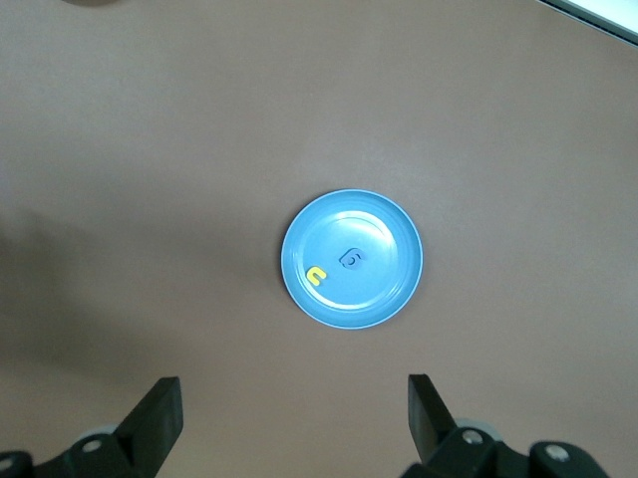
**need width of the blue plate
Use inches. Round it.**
8 inches

